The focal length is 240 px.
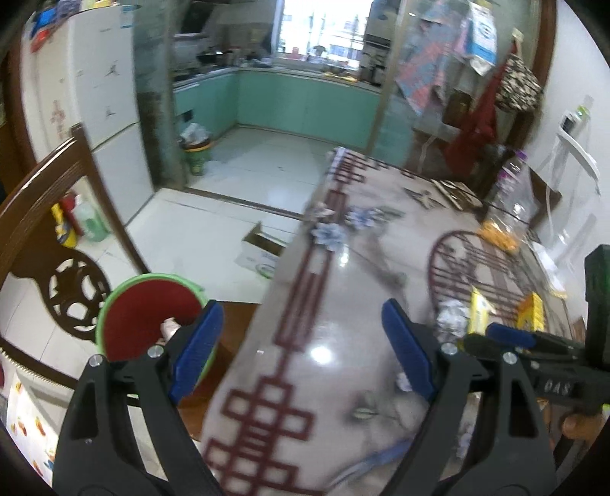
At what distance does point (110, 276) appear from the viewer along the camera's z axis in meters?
1.021

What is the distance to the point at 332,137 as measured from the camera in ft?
8.076

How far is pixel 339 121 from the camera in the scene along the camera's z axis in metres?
2.305

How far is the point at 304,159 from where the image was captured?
213.9 cm

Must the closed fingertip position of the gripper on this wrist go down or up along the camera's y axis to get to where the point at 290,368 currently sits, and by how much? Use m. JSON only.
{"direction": "down", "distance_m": 0.119}

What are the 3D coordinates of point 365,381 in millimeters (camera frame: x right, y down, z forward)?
(77, 176, 246)

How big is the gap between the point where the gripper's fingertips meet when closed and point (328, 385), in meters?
0.178

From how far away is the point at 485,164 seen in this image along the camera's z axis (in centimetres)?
93.2

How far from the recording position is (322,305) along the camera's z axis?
0.315 meters

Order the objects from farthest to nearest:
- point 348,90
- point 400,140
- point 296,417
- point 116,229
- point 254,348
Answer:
point 348,90, point 400,140, point 116,229, point 254,348, point 296,417

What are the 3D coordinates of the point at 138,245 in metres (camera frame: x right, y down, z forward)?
(-1.029, 0.037, 1.204)

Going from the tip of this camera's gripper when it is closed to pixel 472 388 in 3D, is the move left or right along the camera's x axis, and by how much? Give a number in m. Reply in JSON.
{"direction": "right", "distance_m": 0.061}

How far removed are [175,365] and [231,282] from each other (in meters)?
1.143

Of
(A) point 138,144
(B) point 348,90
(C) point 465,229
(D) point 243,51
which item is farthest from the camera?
(D) point 243,51

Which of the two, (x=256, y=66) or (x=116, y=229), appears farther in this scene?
(x=256, y=66)

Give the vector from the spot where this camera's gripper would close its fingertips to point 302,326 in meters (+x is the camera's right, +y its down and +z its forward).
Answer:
(-0.002, 0.078, 0.160)

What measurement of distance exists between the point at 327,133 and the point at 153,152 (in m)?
1.808

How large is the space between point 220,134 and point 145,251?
1.625m

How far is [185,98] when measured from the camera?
4.706 feet

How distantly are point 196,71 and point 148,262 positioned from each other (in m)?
1.626

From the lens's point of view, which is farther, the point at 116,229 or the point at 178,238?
the point at 178,238

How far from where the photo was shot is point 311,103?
7.314 feet

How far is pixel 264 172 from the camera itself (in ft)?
6.188

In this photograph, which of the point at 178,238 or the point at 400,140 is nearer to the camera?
the point at 400,140

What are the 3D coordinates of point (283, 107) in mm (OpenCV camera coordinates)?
(-226, -1476, 2315)

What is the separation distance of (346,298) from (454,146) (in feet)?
3.258

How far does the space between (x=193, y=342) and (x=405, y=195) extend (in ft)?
1.917
